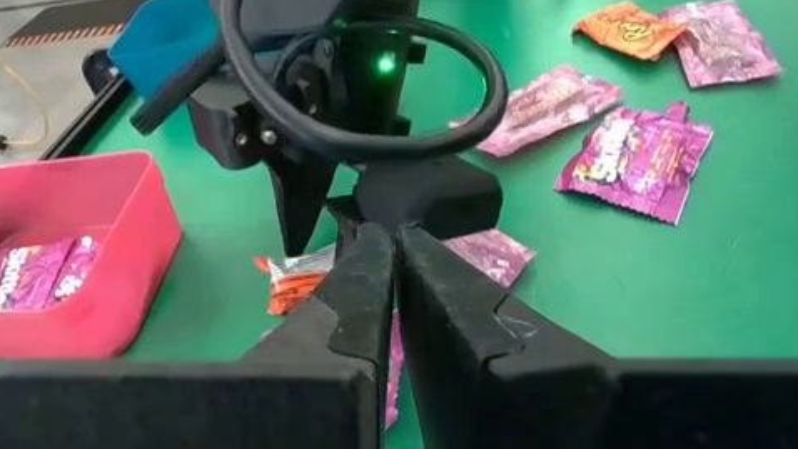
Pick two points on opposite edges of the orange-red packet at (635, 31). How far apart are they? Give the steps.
Actual size ≈ 6.8 cm
Edge pixels: (593, 13), (669, 45)
Apparent size = sqrt((669 - 593)^2 + (45 - 13)^2) = 82 px
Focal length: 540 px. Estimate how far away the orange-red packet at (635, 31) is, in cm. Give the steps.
Distance from the camera = focal length * actual size / apparent size = 540 * 6.8 / 82 = 44.8 cm
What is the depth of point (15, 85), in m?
2.846
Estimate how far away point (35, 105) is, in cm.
259.4
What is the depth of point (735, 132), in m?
0.332
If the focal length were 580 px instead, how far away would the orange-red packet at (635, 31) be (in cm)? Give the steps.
Distance from the camera = focal length * actual size / apparent size = 580 * 6.8 / 82 = 48.1 cm
